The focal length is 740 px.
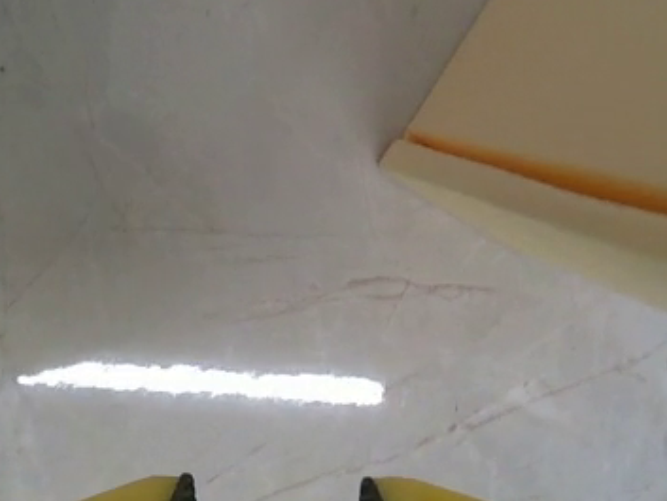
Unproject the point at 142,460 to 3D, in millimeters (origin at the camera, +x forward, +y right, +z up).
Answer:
(135, -35, -39)

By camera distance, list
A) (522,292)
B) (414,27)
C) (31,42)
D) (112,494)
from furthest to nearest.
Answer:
1. (522,292)
2. (414,27)
3. (31,42)
4. (112,494)

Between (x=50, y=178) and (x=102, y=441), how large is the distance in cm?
4.9

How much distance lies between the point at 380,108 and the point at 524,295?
5.3 centimetres

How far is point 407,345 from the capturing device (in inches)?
5.97

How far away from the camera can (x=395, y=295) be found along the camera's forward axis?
14.8 centimetres

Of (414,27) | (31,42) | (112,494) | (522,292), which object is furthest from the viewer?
(522,292)

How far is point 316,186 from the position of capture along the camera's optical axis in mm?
135

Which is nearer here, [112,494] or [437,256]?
[112,494]

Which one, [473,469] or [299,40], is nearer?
[299,40]

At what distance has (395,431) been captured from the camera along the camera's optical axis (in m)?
0.156

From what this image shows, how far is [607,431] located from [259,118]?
0.373ft

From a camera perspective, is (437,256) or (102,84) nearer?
(102,84)

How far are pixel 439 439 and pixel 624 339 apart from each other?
0.163 ft

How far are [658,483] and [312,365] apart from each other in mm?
103

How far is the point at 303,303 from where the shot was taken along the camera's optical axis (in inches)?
5.51

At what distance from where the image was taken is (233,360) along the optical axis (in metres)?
0.137

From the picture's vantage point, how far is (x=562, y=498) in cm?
18.0

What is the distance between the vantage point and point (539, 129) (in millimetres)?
107

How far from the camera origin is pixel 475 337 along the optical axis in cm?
15.8

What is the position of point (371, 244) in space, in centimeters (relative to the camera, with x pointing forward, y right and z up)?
(14.2, 0.7, 0.1)

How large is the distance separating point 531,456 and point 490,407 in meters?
0.019

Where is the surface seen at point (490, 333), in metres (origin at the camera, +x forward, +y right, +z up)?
(0.159, 0.033, -0.017)
